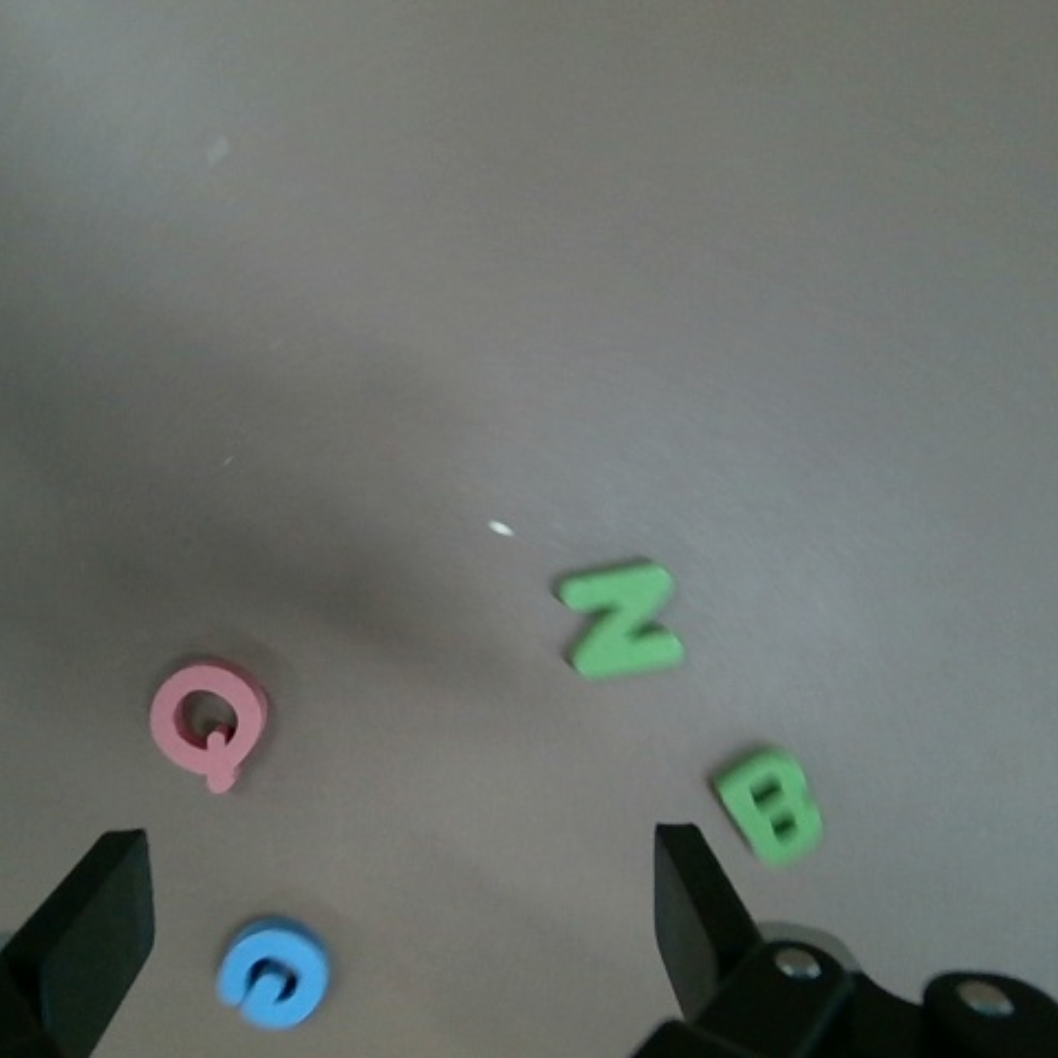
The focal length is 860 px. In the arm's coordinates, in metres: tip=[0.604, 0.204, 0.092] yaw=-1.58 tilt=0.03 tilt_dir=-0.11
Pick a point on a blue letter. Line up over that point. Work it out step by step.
Blue letter: at (272, 970)
Spot straight below the gripper: (419, 703)
Gap right in the image ≈ -0.046 m
Gap up in the image ≈ -0.081 m
Image right, in the arm's axes = (cos(yaw), sin(yaw)) = (cos(-1.58), sin(-1.58)) = (-0.009, -1.000)
Image up, in the arm's axes = (-sin(yaw), cos(yaw)) = (1.000, -0.009)
Move = gap right × image right + gap up × image up = -0.046 × (-0.009, -1.000) + (-0.081) × (1.000, -0.009) = (-0.081, 0.047) m
Target = tip + move = (0.604, 0.204) + (-0.081, 0.047) = (0.523, 0.251) m
Distance to move = √((-0.081)² + 0.047²) = 0.094 m
Lined up to begin with (within 0.02 m)? 0.094 ≥ 0.02, so no
